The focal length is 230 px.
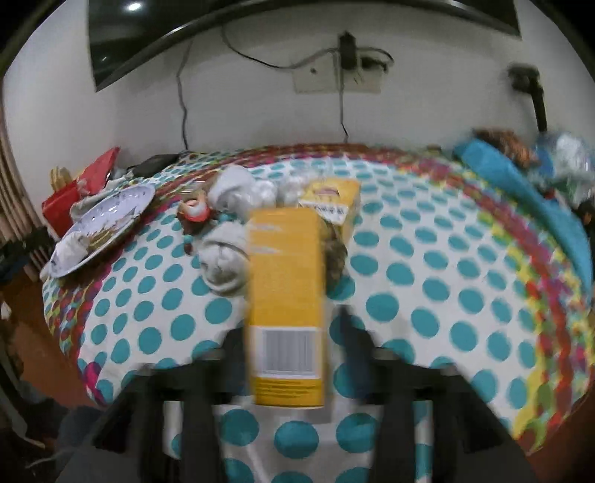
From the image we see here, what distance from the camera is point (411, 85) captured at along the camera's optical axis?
0.314 m

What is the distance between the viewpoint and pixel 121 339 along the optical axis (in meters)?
0.151

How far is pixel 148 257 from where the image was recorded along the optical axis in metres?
0.231

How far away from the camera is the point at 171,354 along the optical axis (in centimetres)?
14.2

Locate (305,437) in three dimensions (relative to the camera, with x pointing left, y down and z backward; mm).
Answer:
(-5, 103, -97)

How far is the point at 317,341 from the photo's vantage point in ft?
0.305

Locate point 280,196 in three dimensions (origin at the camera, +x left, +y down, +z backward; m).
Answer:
(0.019, -0.064, -0.257)

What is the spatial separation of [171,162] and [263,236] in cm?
54.6

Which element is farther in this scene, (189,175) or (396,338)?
(189,175)

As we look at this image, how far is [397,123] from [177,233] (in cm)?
44.5

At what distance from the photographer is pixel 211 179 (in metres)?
0.303

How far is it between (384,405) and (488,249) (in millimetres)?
217

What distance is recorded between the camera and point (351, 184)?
0.766 feet

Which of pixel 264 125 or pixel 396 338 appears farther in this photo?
pixel 264 125

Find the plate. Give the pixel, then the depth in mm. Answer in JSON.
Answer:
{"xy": [112, 208], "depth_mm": 366}

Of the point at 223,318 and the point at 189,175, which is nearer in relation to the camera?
the point at 223,318

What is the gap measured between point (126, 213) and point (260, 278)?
0.391 metres

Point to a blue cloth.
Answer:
[521, 193]

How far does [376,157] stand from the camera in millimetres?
362

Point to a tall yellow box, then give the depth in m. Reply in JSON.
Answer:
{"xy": [285, 282], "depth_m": 0.102}
